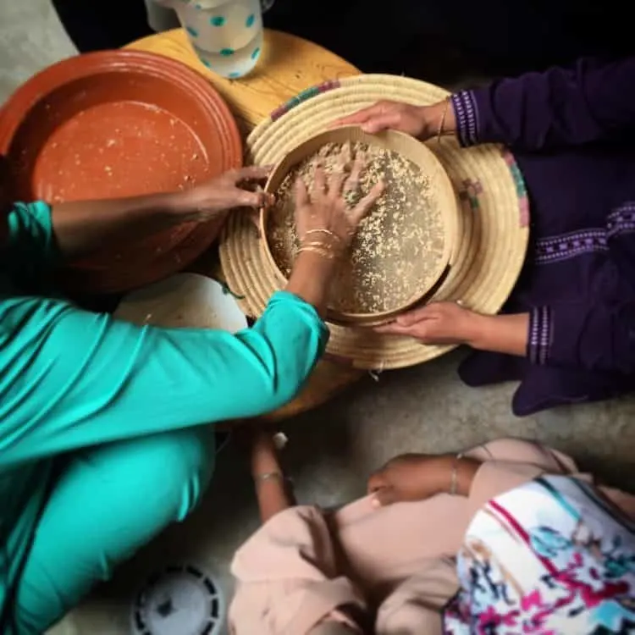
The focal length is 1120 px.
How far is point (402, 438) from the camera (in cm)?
213.2
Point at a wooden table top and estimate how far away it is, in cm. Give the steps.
Location: (251, 110)
Edge pixels: (267, 29), (322, 401)
Size in the image = sqrt((322 - 267)**2 + (401 - 29)**2) = 376 px
Real size ~ 62.5 cm
Depth = focal length * real size / size in the image = 1120 * 62.5 / 376 = 186.2 cm
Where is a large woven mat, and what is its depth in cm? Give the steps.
Location: (477, 230)
Edge pixels: (251, 159), (525, 251)
Size in the image = sqrt((525 - 251)**2 + (251 - 159)**2) = 289 px
Real size ~ 46.5 cm
Depth = focal length * real size / size in the image = 1120 * 46.5 / 289 = 180.2 cm
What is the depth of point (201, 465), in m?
1.737
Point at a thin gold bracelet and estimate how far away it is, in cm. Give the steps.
Location: (443, 120)
Edge pixels: (438, 142), (448, 97)
Size in the image = sqrt((448 - 438)**2 + (142 - 97)**2) = 46 px
Real size ~ 7.3 cm
Depth = focal length * real size / size in the image = 1120 * 7.3 / 46 = 177.7 cm
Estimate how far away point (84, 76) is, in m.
1.810
